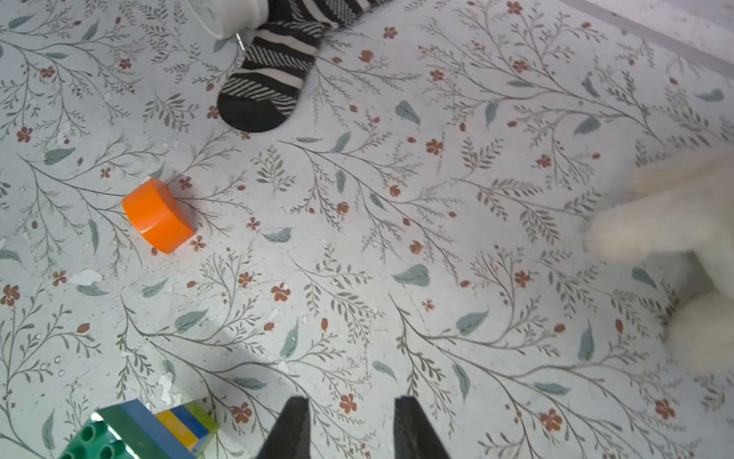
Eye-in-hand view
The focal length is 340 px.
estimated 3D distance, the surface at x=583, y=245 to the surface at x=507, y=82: 175 mm.
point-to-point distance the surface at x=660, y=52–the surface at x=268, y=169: 445 mm.
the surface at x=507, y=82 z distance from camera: 375 mm.
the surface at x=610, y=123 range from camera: 362 mm.
